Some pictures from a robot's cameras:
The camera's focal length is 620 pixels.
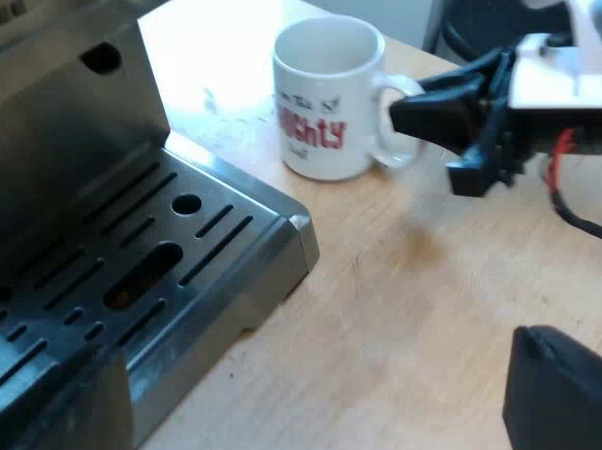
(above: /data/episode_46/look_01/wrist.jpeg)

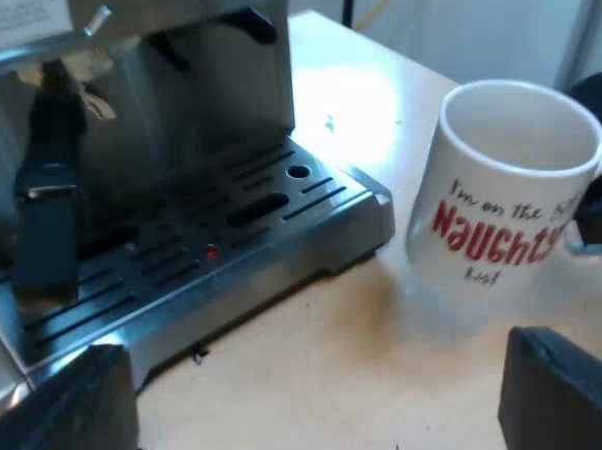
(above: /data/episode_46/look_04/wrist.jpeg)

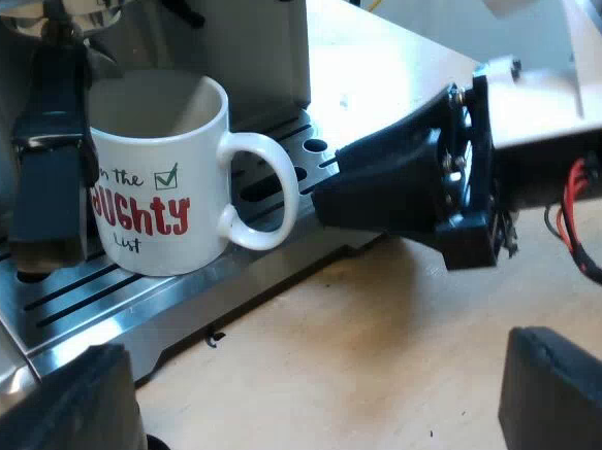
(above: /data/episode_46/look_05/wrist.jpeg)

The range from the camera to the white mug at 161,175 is 31.7 cm.
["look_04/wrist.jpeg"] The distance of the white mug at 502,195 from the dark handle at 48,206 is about 19.9 cm.
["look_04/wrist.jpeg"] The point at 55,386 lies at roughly 9.6 cm from the camera.
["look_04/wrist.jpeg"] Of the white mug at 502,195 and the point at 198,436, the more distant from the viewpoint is the point at 198,436.
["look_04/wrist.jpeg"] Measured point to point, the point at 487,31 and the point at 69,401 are 148.9 cm apart.
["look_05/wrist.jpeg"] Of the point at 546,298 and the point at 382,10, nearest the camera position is the point at 546,298.
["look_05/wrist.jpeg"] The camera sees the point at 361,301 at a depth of 43.6 cm.
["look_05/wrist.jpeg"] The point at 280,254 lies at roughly 40.1 cm from the camera.
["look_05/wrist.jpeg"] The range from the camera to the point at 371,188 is 29.6 cm.
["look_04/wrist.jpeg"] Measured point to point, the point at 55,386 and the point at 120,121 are 36.3 cm apart.
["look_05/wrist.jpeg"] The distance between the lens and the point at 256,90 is 48.8 cm.
